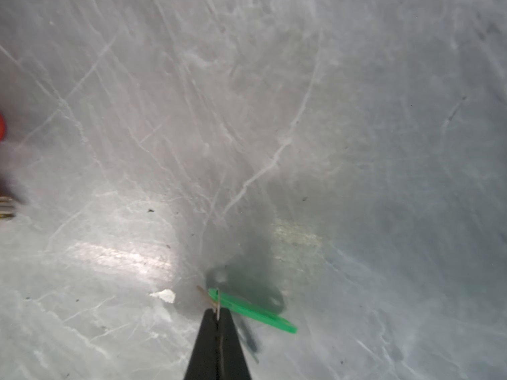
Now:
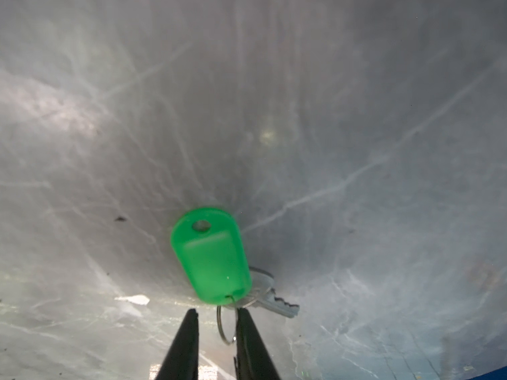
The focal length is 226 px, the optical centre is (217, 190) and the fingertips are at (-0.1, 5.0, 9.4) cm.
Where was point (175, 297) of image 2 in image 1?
[193, 292]
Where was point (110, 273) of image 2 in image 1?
[145, 263]
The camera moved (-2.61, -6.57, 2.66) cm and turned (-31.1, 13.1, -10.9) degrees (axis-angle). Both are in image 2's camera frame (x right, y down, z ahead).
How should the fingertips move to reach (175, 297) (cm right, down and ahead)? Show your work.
In image 1: (193, 292)
Lens distortion: small
Corrected for the turn = (193, 292) rotated by (31.1, -13.1, 10.9) degrees = (135, 154)
Disparity in y = 154 − 297 = -143 px
Pixels from centre = 154 − 190 = -36 px
Depth = (focal length × move down − pixels from centre × move ahead) / disparity = (226 × (-6.57) − (-36) × 2.66) / (-143) = (-1484.82 − (-95.76)) / (-143) = -1389.06 / (-143) = 9.7 cm
Right of the camera ≈ -1.8 cm
Down from the camera ≈ 4.3 cm
Offset = (right, down, depth) − fingertips = (-1.8, 4.3, 9.7) − (-0.1, 5.0, 9.4) = (-1.7, -0.7, 0.3) cm
Would the fingertips close on that exact spot? maybe
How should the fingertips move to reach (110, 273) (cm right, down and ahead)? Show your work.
In image 1: (145, 263)
Lens distortion: small
Corrected for the turn = (145, 263) rotated by (31.1, -13.1, 10.9) degrees = (81, 116)
Disparity in y = 116 − 273 = -157 px
Pixels from centre = 116 − 190 = -74 px
Depth = (focal length × move down − pixels from centre × move ahead) / disparity = (226 × (-6.57) − (-74) × 2.66) / (-157) = (-1484.82 − (-196.84)) / (-157) = -1287.98 / (-157) = 8.2 cm
Right of the camera ≈ -3.9 cm
Down from the camera ≈ 2.8 cm
Offset = (right, down, depth) − fingertips = (-3.9, 2.8, 8.2) − (-0.1, 5.0, 9.4) = (-3.8, -2.2, -1.2) cm
Would the fingertips close on that exact spot? no
